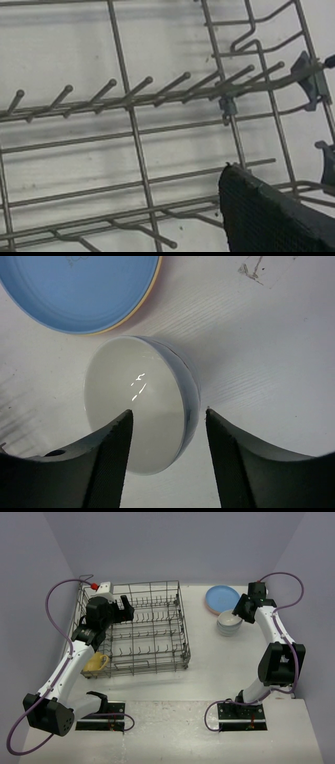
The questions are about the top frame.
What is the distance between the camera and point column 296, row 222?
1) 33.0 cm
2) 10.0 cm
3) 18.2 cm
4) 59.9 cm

2

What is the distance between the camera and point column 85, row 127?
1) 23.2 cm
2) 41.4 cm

2

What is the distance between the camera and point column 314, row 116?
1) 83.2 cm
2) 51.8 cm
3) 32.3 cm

2

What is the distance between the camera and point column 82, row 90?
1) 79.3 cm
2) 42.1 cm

2

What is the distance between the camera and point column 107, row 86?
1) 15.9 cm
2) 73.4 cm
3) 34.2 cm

3

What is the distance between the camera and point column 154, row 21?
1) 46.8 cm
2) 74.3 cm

1

